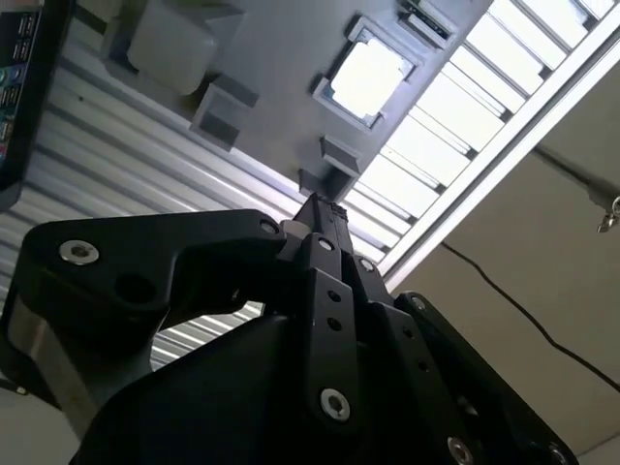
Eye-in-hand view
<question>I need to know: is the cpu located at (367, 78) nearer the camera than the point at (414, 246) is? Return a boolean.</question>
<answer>True</answer>
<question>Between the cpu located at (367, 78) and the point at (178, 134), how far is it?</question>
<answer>About 160 mm</answer>
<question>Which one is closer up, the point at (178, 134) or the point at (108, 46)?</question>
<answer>The point at (108, 46)</answer>
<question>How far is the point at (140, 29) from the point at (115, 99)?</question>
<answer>About 178 mm</answer>
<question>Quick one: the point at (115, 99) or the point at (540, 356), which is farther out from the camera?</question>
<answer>The point at (540, 356)</answer>
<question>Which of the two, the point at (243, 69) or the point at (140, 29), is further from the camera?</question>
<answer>The point at (243, 69)</answer>
